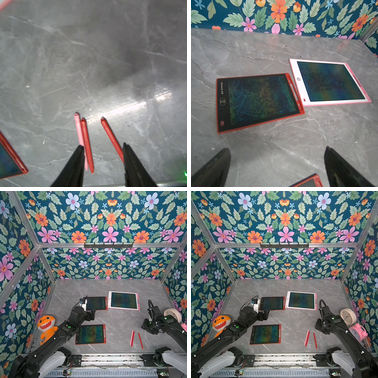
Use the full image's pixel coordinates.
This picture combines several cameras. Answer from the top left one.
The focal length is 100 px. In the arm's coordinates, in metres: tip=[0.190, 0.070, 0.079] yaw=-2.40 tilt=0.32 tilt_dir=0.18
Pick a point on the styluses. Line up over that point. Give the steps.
Styluses: pixel (87, 142)
Spot straight below the gripper: (111, 111)
Gap right in the image ≈ -0.041 m
Gap up in the image ≈ -0.063 m
Image right, in the arm's axes = (cos(yaw), sin(yaw)) = (cos(-2.40), sin(-2.40)) = (-0.737, -0.675)
Image up, in the arm's axes = (-sin(yaw), cos(yaw)) = (0.675, -0.737)
Move = gap right · image right + gap up · image up = -0.041 · (-0.737, -0.675) + (-0.063) · (0.675, -0.737) = (-0.012, 0.074) m
New position = tip + move = (0.190, 0.070) + (-0.012, 0.074) = (0.178, 0.144) m
Distance to move = √((-0.012)² + 0.074²) = 0.075 m
Lined up before moving (within 0.02 m)? 0.075 ≥ 0.02, so no
